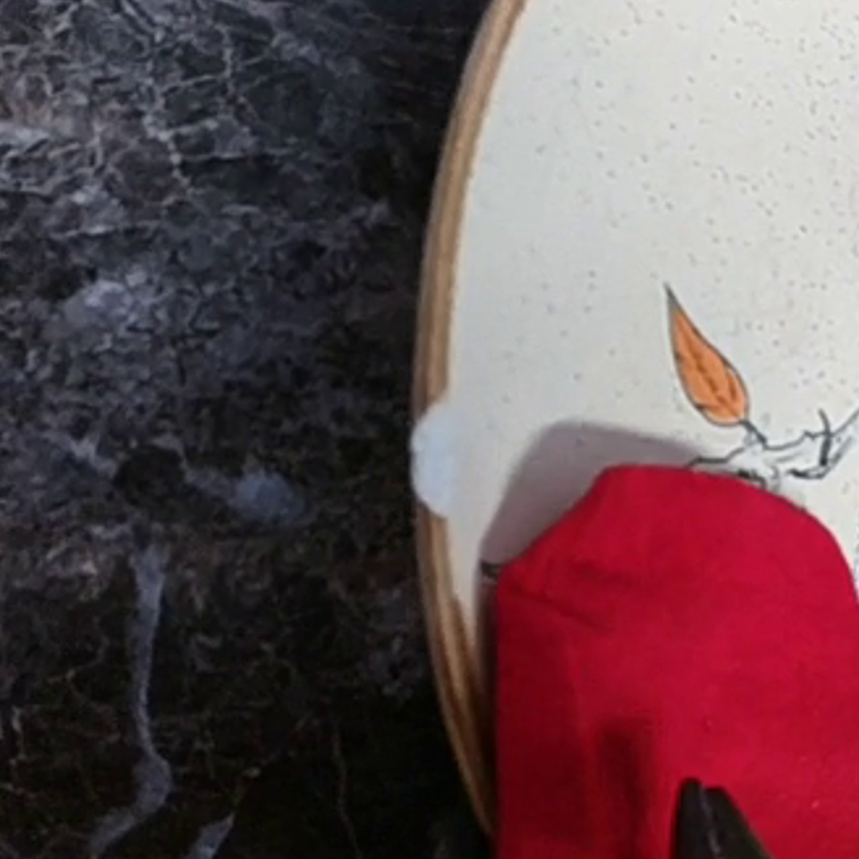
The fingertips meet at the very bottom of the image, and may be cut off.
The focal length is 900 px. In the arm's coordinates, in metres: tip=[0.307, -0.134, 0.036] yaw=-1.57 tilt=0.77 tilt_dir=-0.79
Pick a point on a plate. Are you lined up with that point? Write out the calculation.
Plate: at (786, 223)
Spot straight below the gripper: (578, 820)
Error right in the picture: about 0.049 m
Error up in the picture: about 0.075 m
Picture right, in the arm's axes = (cos(yaw), sin(yaw)) = (cos(-1.57), sin(-1.57)) = (0.001, -1.000)
Picture up, in the arm's axes = (-sin(yaw), cos(yaw)) = (1.000, 0.001)
Move = error right * picture right + error up * picture up = 0.049 * (0.001, -1.000) + 0.075 * (1.000, 0.001) = (0.075, -0.049) m
New position = tip + move = (0.307, -0.134) + (0.075, -0.049) = (0.382, -0.183) m
Length of the move = sqrt(0.075^2 + (-0.049)^2) = 0.090 m
Lined up (within 0.02 m)? 0.090 >= 0.02, so no
